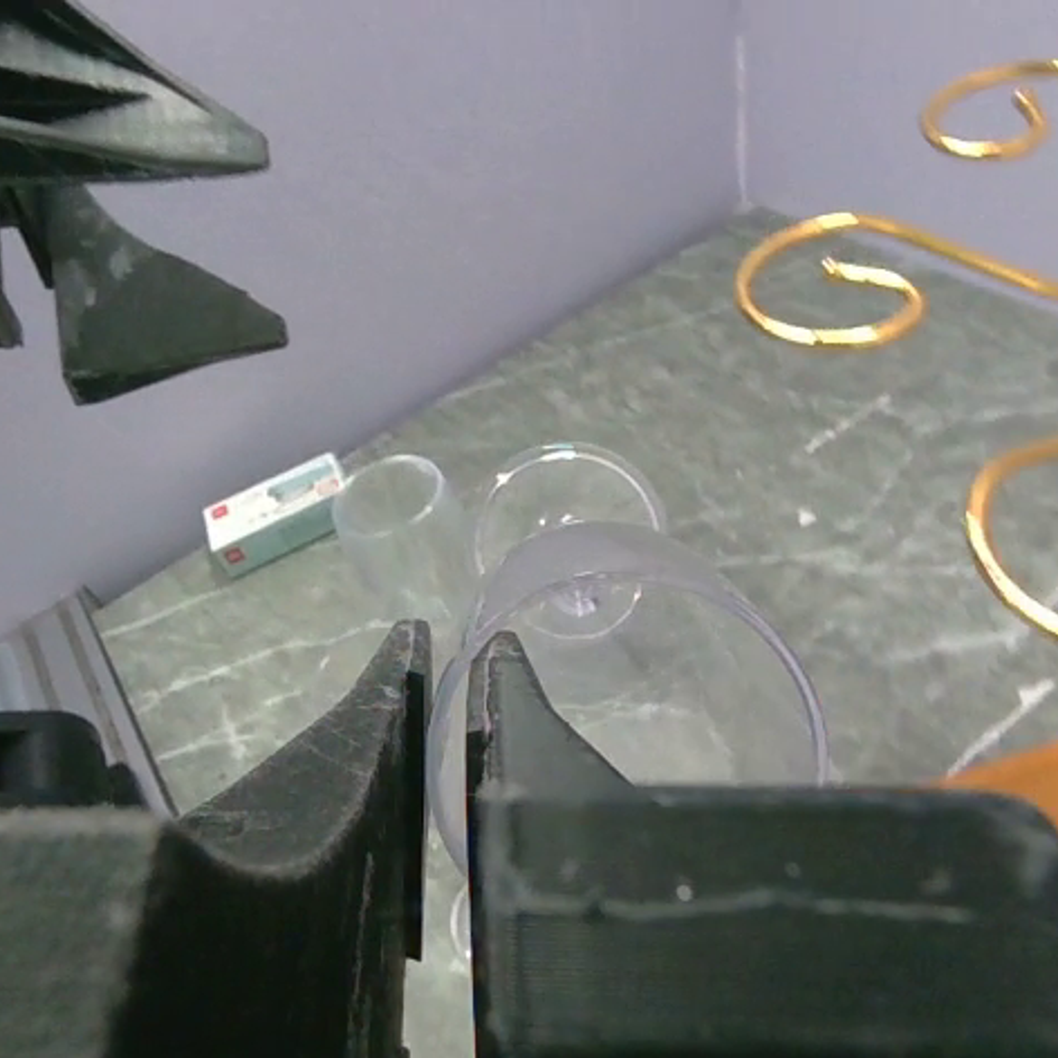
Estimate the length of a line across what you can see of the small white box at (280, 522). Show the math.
Physical span ≈ 5.8 cm
Edges: (262, 481), (292, 547)
Apparent span = sqrt((292 - 262)^2 + (547 - 481)^2) = 72 px
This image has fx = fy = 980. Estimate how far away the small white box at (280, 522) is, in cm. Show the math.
Distance from the camera = focal length * physical span / apparent span = 980 * 5.8 / 72 = 78.9 cm
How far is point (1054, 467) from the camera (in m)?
0.616
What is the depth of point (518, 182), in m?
0.803
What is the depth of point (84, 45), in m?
0.261
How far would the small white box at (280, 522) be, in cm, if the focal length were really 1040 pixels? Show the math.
Distance from the camera = focal length * physical span / apparent span = 1040 * 5.8 / 72 = 83.8 cm
